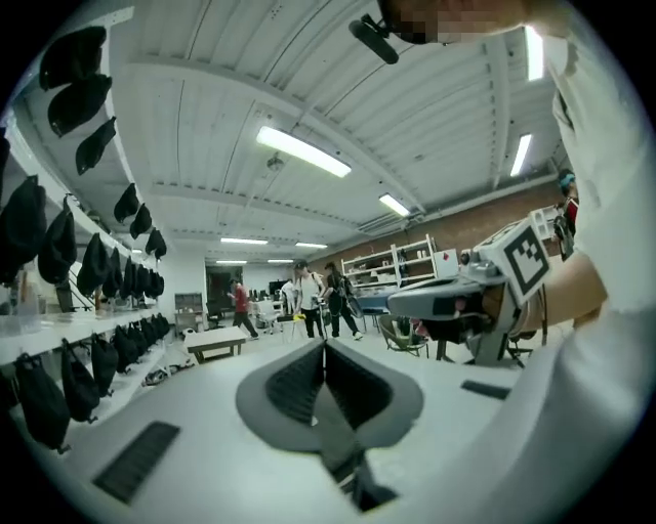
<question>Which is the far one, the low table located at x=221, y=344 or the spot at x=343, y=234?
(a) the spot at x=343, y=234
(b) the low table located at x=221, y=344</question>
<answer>(a) the spot at x=343, y=234</answer>
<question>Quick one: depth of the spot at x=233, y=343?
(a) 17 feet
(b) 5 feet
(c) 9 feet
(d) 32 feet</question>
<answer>(b) 5 feet</answer>
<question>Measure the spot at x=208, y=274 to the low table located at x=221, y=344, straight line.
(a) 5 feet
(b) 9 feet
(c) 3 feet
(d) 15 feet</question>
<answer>(d) 15 feet</answer>
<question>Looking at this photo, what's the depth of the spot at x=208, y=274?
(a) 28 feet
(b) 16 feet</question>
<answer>(b) 16 feet</answer>
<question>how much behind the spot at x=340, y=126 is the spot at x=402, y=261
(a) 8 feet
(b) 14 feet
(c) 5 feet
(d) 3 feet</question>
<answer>(a) 8 feet</answer>
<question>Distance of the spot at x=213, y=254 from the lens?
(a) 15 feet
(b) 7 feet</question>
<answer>(a) 15 feet</answer>
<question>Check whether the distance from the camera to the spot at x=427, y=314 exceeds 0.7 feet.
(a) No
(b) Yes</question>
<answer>(a) No</answer>
